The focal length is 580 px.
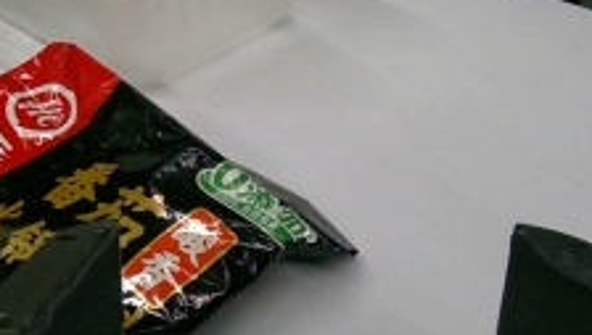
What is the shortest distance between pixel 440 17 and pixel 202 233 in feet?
0.836

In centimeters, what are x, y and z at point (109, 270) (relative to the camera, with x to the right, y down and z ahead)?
(-2.9, 1.6, 8.6)

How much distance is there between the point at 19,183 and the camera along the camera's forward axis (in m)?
0.190

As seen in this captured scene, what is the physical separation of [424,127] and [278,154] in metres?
0.073

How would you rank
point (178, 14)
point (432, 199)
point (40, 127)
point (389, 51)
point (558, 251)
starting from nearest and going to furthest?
1. point (558, 251)
2. point (40, 127)
3. point (432, 199)
4. point (178, 14)
5. point (389, 51)

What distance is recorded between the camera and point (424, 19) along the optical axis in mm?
361

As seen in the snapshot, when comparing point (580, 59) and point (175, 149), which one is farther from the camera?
point (580, 59)

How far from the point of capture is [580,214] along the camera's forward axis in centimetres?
23.9

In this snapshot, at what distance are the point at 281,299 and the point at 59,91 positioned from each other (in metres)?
0.118

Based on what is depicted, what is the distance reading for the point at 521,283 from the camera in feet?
0.306

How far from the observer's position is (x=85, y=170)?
19.2 centimetres

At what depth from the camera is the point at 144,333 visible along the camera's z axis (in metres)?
0.146

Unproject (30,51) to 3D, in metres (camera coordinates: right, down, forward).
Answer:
(-0.137, -0.060, 0.291)

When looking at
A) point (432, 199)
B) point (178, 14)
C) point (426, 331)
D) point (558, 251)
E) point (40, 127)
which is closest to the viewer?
point (558, 251)

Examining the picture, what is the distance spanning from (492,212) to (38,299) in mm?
200

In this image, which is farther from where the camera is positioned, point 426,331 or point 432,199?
point 432,199

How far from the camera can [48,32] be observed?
28.6cm

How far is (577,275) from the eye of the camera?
0.268ft

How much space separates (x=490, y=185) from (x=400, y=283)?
0.237ft

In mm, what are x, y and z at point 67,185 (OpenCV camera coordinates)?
(-76, 6, 185)

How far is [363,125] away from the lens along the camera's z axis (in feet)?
0.890

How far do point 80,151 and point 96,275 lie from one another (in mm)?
132

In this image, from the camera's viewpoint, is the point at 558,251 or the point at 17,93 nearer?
the point at 558,251
